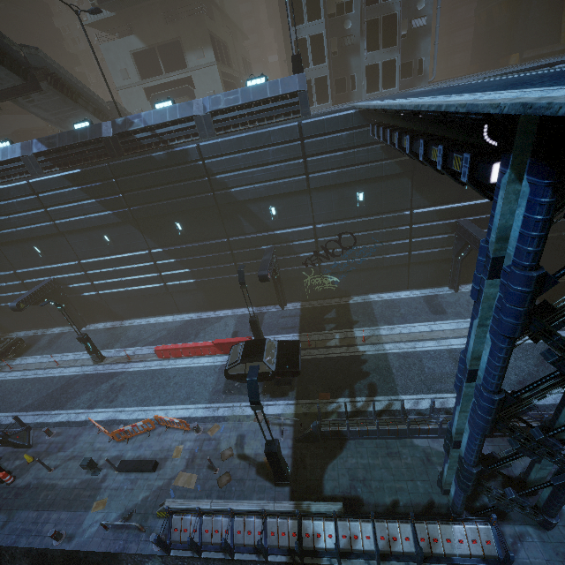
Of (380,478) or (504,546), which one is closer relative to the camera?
(504,546)

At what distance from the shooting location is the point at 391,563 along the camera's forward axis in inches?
347

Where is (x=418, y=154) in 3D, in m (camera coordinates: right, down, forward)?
(4.31, -4.06, 8.99)

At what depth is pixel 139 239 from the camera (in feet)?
66.4

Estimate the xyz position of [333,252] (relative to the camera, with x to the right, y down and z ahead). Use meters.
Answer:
(3.45, -2.01, 19.22)

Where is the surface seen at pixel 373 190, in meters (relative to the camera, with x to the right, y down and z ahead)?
(5.51, -5.57, 17.05)

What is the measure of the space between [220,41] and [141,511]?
4347 centimetres

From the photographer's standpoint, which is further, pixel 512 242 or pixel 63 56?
pixel 63 56

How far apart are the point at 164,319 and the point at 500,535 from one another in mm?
22531

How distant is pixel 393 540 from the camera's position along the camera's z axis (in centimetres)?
893

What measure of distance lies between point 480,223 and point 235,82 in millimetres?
35123

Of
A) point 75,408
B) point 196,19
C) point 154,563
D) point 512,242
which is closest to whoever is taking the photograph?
point 512,242

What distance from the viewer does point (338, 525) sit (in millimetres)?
9344

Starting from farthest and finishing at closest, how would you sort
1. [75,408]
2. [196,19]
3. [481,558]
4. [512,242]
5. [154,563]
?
[196,19] → [75,408] → [154,563] → [481,558] → [512,242]

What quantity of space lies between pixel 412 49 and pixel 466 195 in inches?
699

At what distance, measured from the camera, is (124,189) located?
715 inches

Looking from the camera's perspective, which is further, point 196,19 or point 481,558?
point 196,19

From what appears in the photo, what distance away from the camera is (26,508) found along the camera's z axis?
1242 cm

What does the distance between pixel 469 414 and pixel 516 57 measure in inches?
1694

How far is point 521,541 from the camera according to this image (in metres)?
8.72

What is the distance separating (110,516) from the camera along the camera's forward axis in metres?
11.5

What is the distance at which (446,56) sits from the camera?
49875 millimetres

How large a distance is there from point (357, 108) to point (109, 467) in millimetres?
21872
